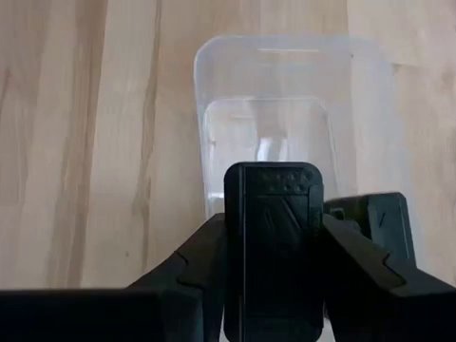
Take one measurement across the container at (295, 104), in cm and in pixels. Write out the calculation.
Real size: about 20.1 cm
Edges: (199, 126), (402, 126)
Size in the image = 402 - 199 = 203 px
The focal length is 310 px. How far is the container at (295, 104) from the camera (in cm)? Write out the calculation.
Distance from the camera = focal length * real size / size in the image = 310 * 20.1 / 203 = 30.7 cm
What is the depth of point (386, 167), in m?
0.296
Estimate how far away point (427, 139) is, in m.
0.310
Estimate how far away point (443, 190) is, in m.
0.304
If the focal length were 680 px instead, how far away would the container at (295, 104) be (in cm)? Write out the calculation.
Distance from the camera = focal length * real size / size in the image = 680 * 20.1 / 203 = 67.3 cm
